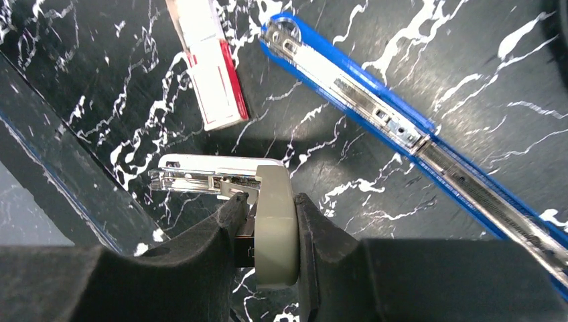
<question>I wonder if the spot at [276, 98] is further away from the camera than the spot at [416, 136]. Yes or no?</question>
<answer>Yes</answer>
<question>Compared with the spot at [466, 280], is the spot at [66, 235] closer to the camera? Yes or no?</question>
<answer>No</answer>
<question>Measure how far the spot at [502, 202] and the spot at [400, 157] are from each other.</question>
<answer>3.0in</answer>
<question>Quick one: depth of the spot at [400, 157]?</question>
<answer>8.9in</answer>
